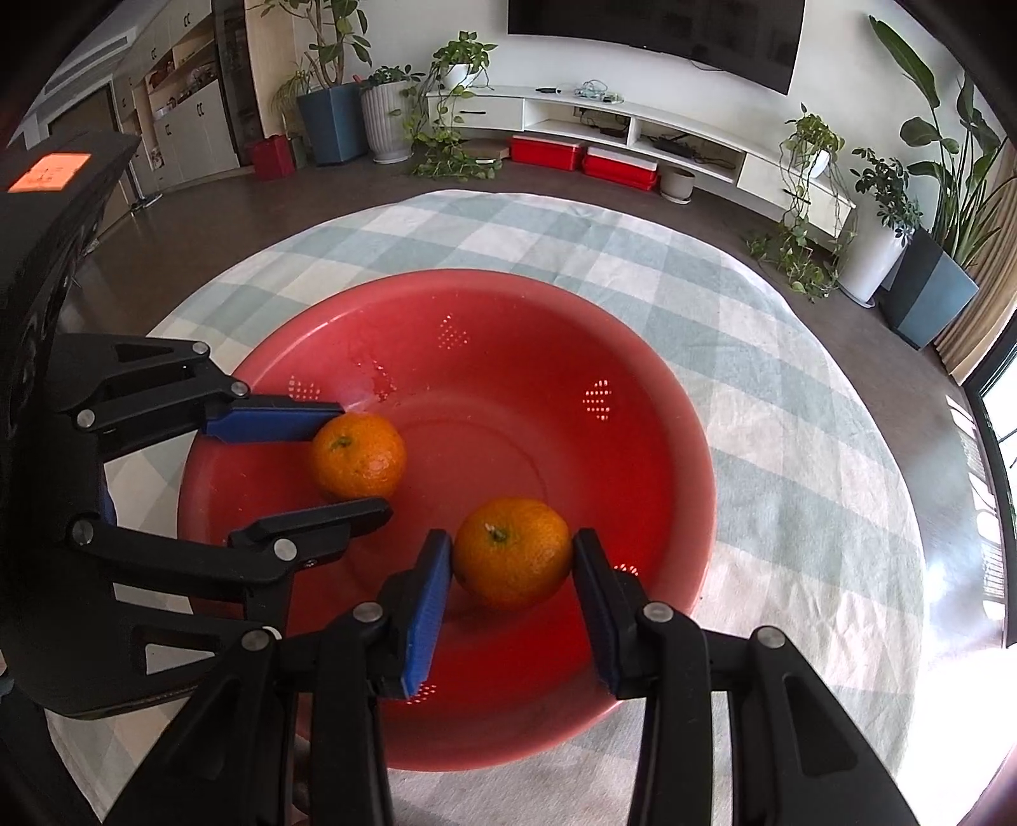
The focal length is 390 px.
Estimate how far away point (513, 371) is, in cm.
18.6
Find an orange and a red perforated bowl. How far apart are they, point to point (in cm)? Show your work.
Orange: at (513, 549), depth ~ 10.8 cm
Red perforated bowl: at (510, 385), depth ~ 19.0 cm
Gap across the image ~ 5.8 cm
Depth gap = 19.0 - 10.8 = 8.2 cm
Total distance = sqrt(gap across the image**2 + depth gap**2) = sqrt(5.8**2 + 8.2**2) = 10.0 cm
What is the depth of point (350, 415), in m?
0.141
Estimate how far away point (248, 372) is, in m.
0.139
